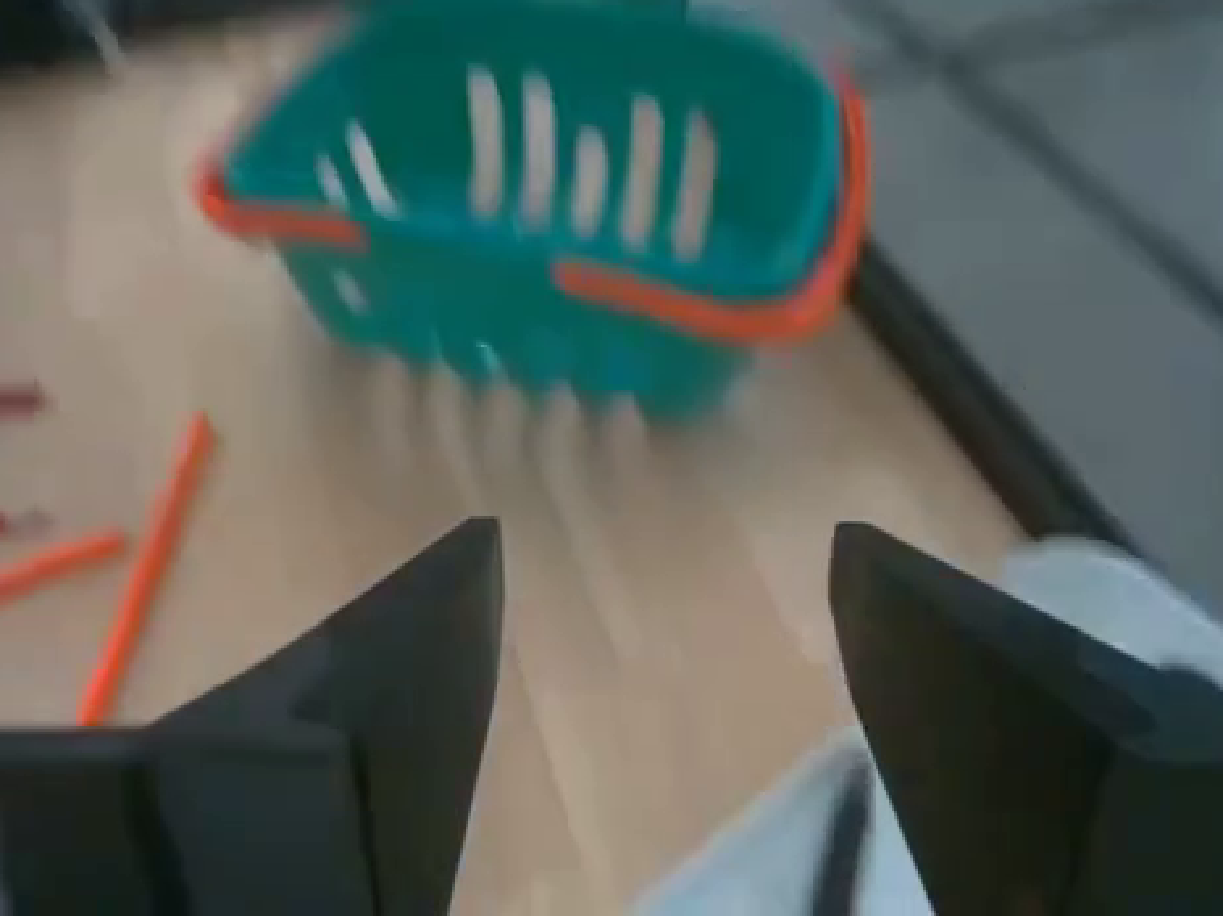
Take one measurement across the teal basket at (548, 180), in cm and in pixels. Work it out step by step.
Physical span ≈ 22.9 cm
Edges: (245, 129), (858, 243)
Span in pixels = √((858 - 245)² + (243 - 129)²) = 624 px
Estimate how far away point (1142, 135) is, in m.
1.77
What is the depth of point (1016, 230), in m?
1.61
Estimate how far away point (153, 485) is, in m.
0.34
